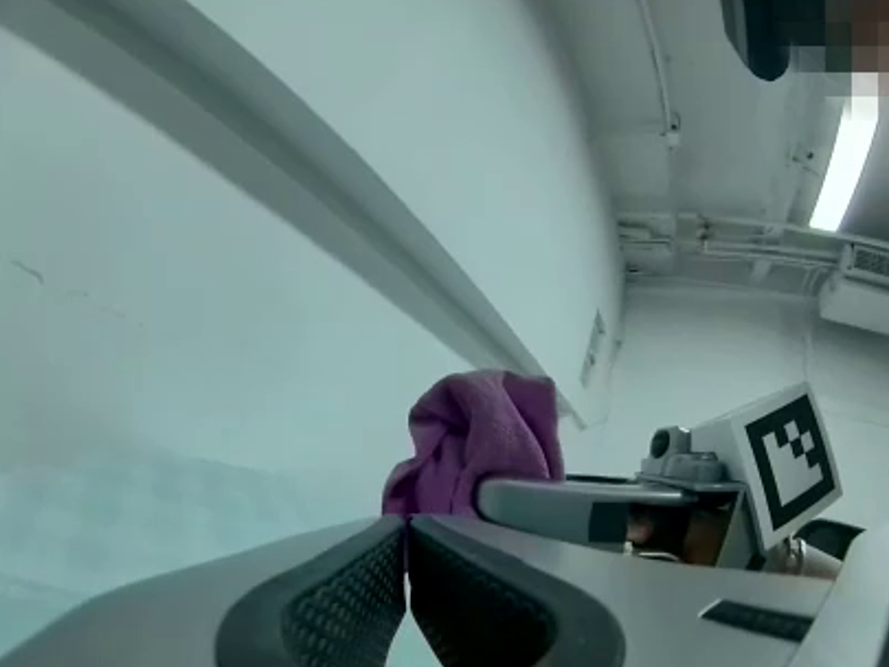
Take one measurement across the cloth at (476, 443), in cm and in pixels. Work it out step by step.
Real size ~ 8.3 cm
Opposite edges: (413, 446), (558, 441)
Apparent size = sqrt((558 - 413)**2 + (446 - 441)**2) = 145 px
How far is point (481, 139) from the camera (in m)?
0.89
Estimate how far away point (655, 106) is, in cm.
130.8
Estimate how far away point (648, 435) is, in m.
2.41
